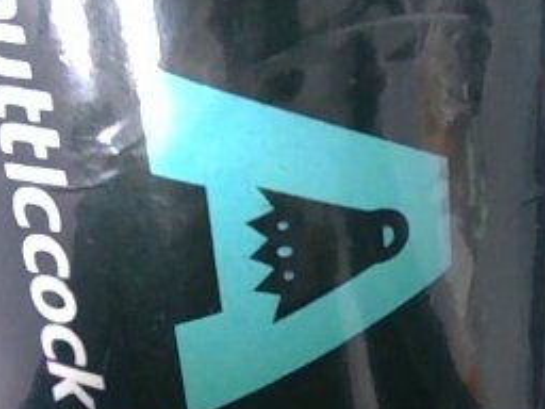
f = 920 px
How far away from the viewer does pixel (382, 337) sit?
74 mm

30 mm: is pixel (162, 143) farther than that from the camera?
Yes

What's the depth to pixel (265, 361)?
74 mm

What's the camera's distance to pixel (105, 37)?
68 mm

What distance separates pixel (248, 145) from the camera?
69 mm

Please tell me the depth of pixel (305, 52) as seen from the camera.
68 mm

